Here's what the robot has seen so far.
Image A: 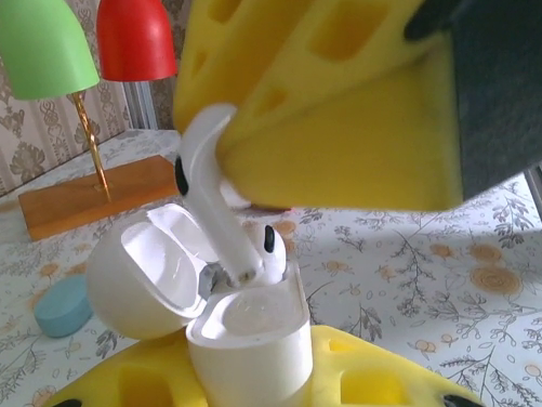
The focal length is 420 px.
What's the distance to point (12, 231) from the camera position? Approximately 52 cm.
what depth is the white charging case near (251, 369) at Approximately 6 cm.
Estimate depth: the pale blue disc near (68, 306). Approximately 34 cm.
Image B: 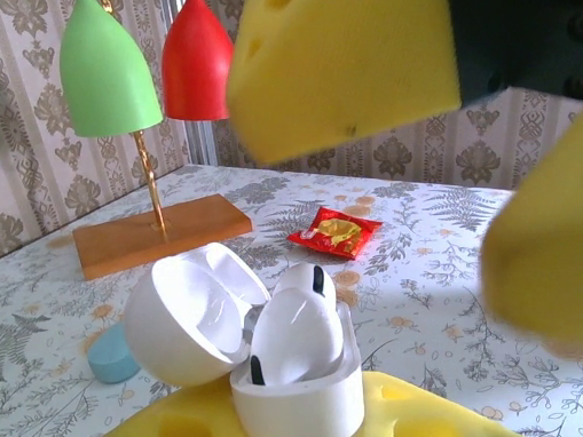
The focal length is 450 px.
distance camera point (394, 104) Approximately 10 cm.
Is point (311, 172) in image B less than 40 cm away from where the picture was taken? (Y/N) N.
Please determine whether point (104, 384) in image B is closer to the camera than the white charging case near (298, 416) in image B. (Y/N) N.
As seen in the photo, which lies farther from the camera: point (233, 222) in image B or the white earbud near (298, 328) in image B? Point (233, 222) in image B.
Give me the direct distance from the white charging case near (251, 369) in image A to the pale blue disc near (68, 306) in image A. Approximately 33 cm.
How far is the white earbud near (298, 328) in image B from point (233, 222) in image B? Approximately 53 cm.
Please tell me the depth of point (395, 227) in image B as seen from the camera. Approximately 57 cm.
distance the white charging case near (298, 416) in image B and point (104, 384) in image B Approximately 35 cm.
